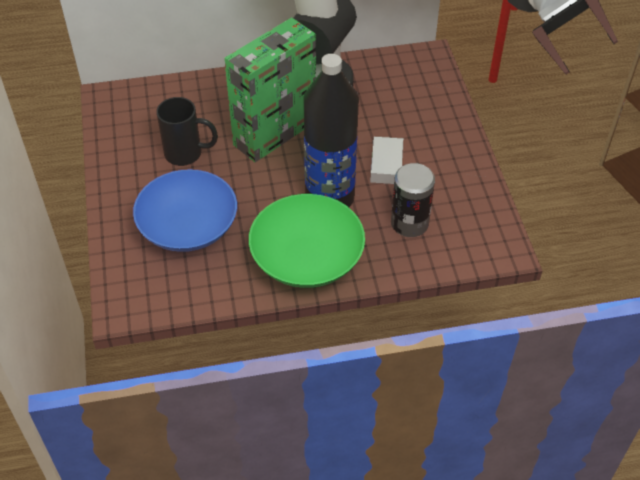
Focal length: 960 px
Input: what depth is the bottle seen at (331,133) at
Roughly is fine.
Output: It's roughly 1.5 m from the lens.
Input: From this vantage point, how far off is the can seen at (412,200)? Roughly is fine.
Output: The depth is 1.6 m.
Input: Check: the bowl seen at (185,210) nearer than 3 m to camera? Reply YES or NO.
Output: YES
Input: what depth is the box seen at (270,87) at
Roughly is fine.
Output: It's roughly 1.7 m from the lens.
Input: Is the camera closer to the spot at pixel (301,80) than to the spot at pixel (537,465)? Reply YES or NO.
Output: NO
